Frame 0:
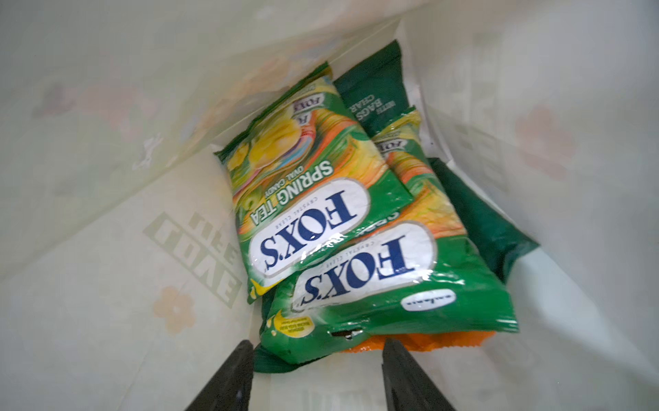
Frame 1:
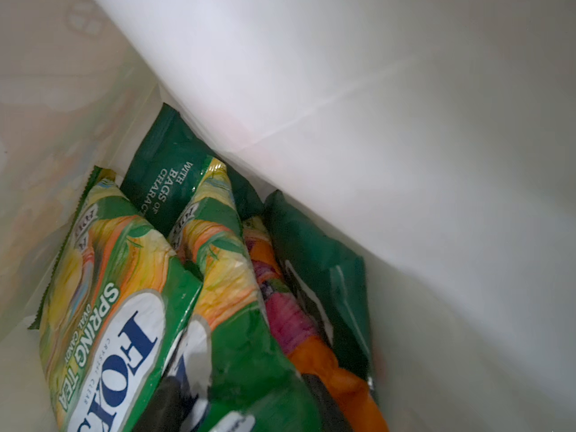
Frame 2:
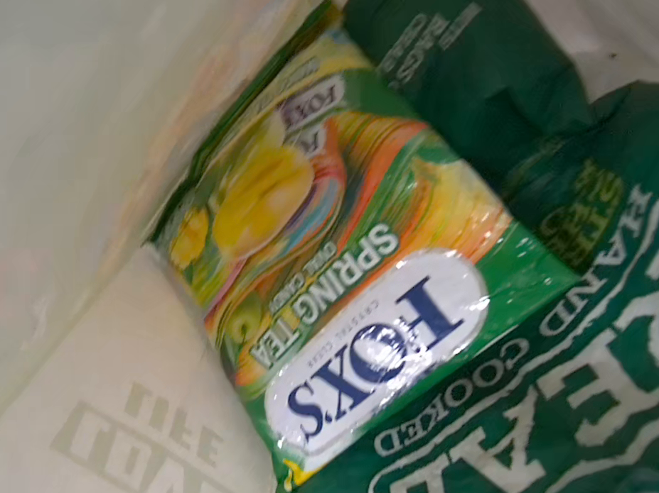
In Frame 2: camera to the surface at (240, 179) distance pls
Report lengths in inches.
about 8.8 inches

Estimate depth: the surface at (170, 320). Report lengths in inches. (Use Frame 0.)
about 4.9 inches

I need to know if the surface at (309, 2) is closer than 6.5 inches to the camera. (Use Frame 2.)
no

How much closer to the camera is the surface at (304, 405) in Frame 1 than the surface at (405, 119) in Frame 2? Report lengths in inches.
5.1 inches

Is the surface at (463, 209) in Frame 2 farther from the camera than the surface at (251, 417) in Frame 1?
yes

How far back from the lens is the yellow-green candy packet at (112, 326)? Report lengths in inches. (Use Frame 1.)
about 4.7 inches

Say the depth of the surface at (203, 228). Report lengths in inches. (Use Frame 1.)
about 5.1 inches

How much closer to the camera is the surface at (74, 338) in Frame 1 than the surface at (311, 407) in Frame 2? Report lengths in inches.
2.1 inches

